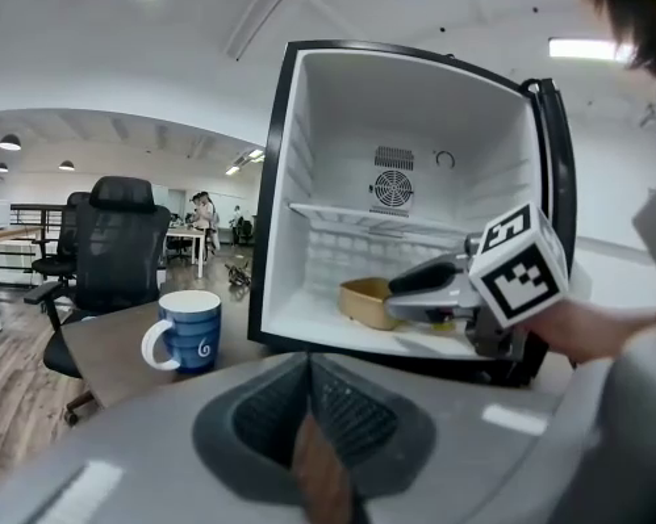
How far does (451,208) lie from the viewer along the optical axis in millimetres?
419

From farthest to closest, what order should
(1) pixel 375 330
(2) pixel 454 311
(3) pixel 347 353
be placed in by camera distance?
(1) pixel 375 330 > (3) pixel 347 353 > (2) pixel 454 311

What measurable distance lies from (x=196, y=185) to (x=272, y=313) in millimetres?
5010

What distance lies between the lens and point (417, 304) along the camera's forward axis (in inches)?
8.62

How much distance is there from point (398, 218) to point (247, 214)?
447.6cm

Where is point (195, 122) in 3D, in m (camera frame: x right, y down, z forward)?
(-1.660, -1.813, 1.874)

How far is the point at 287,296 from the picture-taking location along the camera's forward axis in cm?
33.2

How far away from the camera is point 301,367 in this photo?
9.7cm

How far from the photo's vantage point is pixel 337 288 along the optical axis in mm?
455

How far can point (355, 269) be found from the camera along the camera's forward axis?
17.75 inches

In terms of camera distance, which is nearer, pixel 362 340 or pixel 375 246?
pixel 362 340

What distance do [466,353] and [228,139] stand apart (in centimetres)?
326.4

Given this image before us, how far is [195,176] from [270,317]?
16.636 ft

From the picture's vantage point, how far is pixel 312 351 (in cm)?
25.9

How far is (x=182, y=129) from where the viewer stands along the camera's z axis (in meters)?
1.897

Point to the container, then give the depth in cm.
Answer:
[368,301], 29.5 cm

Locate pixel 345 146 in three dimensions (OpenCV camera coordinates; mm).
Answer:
(44, -262, 412)

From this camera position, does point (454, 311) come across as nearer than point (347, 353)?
Yes
